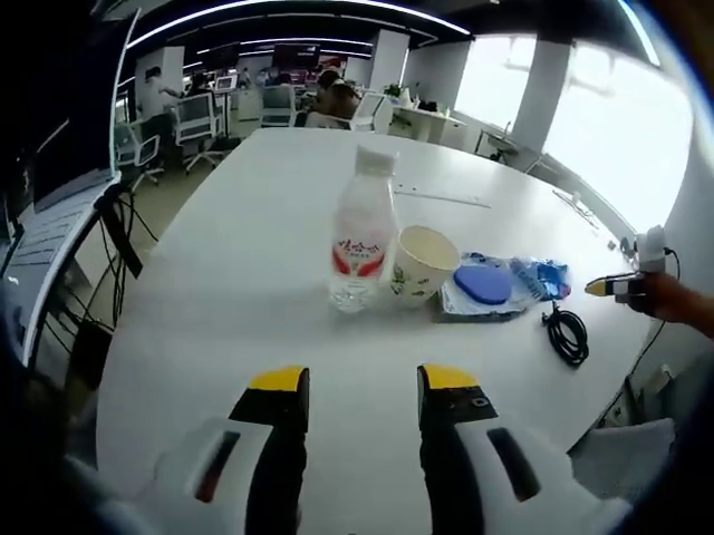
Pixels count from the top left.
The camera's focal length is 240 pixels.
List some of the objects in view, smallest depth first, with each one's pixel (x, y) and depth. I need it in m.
1. clear plastic bottle: [365, 221]; 0.178 m
2. paper cup: [425, 259]; 0.270 m
3. blue oval object: [484, 284]; 0.312 m
4. blue plastic packet: [552, 275]; 0.358 m
5. office chair: [196, 125]; 1.710 m
6. office chair: [370, 106]; 2.013 m
7. office chair: [279, 109]; 2.054 m
8. green potted plant: [393, 90]; 2.729 m

